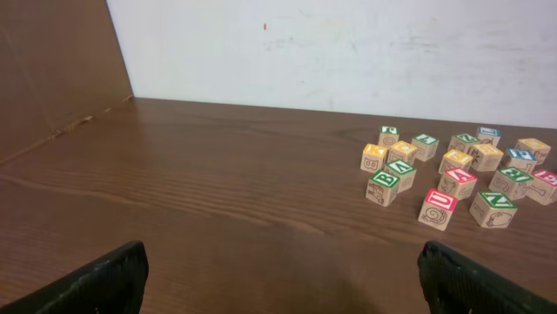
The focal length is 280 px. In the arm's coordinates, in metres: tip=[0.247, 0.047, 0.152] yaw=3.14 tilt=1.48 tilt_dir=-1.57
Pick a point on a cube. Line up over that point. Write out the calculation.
Cube: pixel (459, 180)
Spot straight below the gripper: below the picture
Gap right in the picture ≈ 0.223 m
Gap up in the picture ≈ 0.221 m
Picture right, in the arm's axes = (cos(yaw), sin(yaw)) = (cos(3.14), sin(3.14)) = (-1.000, 0.002)
Picture up, in the arm's axes = (-sin(yaw), cos(yaw)) = (-0.002, -1.000)
Move = gap right · picture right + gap up · picture up = 0.223 · (-1.000, 0.002) + 0.221 · (-0.002, -1.000) = (-0.223, -0.221) m
Target = tip + move = (0.247, 0.047) + (-0.223, -0.221) = (0.024, -0.174) m
Length of the move = √((-0.223)² + (-0.221)²) = 0.314 m
Already lined up (within 0.02 m)? 0.314 ≥ 0.02, so no
